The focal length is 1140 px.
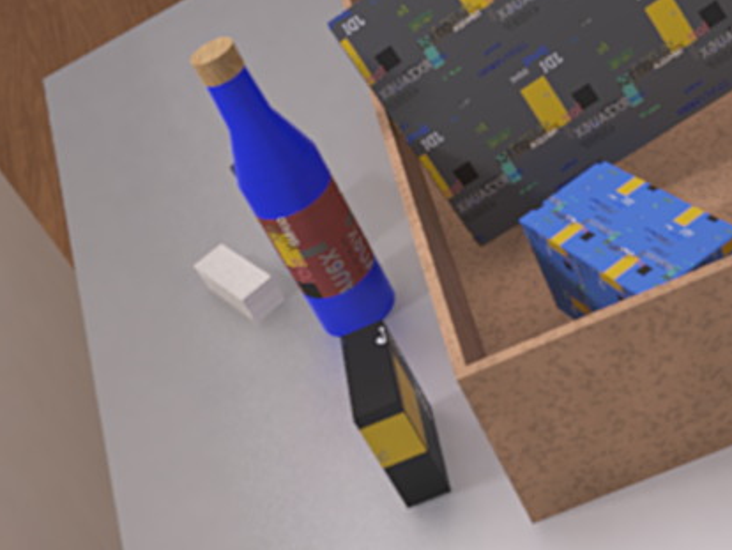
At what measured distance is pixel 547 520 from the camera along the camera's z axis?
0.635 meters

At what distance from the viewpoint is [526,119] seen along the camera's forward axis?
0.771 meters

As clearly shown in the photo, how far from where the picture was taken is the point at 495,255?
824 mm

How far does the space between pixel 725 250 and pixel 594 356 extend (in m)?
0.110

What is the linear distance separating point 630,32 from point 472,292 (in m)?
0.205

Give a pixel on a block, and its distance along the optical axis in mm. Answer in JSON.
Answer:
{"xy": [239, 283], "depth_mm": 892}

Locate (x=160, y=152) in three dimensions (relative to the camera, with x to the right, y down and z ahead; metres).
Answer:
(-0.215, -0.127, 1.188)

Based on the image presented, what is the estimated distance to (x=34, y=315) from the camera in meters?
1.338

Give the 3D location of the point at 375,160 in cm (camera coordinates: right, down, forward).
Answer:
(0.8, -10.1, 99.8)

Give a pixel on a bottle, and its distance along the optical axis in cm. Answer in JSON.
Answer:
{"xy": [296, 198], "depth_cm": 75.4}

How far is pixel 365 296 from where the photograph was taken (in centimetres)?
81.1

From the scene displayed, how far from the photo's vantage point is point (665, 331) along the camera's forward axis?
568mm

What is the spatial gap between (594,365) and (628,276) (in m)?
0.077

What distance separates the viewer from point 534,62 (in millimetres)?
759

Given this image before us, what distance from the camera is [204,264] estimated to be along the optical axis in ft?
3.067

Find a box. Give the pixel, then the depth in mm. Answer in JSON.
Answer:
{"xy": [589, 16], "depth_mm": 747}
